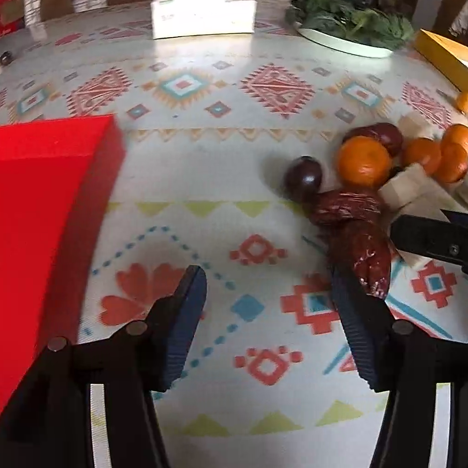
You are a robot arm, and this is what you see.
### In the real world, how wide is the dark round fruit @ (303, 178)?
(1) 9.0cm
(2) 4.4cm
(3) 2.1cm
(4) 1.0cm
3

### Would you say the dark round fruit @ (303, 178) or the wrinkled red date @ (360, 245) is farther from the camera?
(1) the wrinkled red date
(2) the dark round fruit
2

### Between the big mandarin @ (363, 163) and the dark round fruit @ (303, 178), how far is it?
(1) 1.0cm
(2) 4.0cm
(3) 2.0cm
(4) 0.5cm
2

